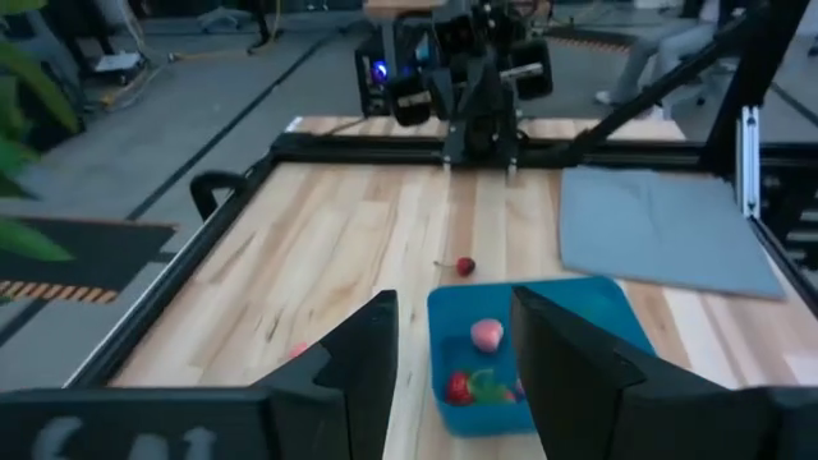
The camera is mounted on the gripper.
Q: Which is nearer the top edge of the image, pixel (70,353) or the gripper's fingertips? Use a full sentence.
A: The gripper's fingertips are closer to the top edge than pixel (70,353).
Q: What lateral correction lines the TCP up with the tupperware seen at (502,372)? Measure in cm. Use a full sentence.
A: The left/right gap between the gripper fingers and the tupperware seen at (502,372) measures 7.8 cm right.
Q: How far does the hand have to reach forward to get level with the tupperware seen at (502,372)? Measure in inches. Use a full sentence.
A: The approach-axis offset between the TCP and the tupperware seen at (502,372) is 9.5 in.
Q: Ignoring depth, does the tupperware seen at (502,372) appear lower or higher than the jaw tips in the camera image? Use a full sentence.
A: In the camera image, the tupperware seen at (502,372) appears lower than the jaw tips.
